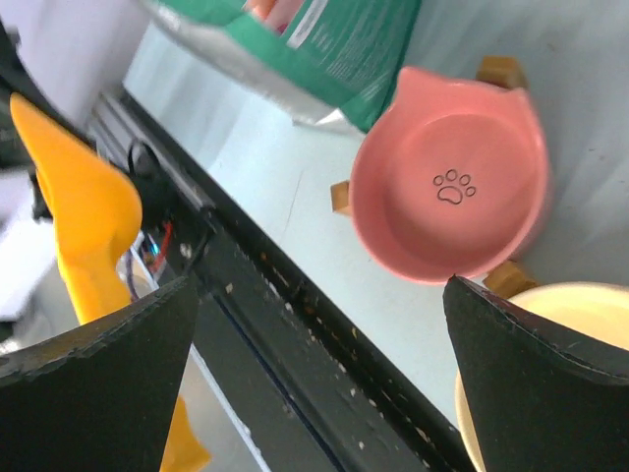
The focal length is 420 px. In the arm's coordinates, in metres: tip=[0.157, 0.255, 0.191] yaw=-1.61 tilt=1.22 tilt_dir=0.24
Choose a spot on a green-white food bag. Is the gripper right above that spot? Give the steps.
Green-white food bag: at (319, 63)
Spot straight below the gripper: (478, 311)
Gap right in the picture: about -0.054 m
Gap up in the picture: about 0.155 m
Picture right, in the arm's axes = (cos(yaw), sin(yaw)) = (cos(-1.61), sin(-1.61)) = (-0.039, -0.999)
Picture up, in the arm's axes = (-sin(yaw), cos(yaw)) = (0.999, -0.039)
Move = gap right * picture right + gap up * picture up = -0.054 * (-0.039, -0.999) + 0.155 * (0.999, -0.039) = (0.157, 0.048) m
Target = tip + move = (0.157, 0.255) + (0.157, 0.048) = (0.314, 0.303) m
Length of the move = sqrt(0.157^2 + 0.048^2) = 0.164 m
Lined up (within 0.02 m)? 0.164 >= 0.02, so no
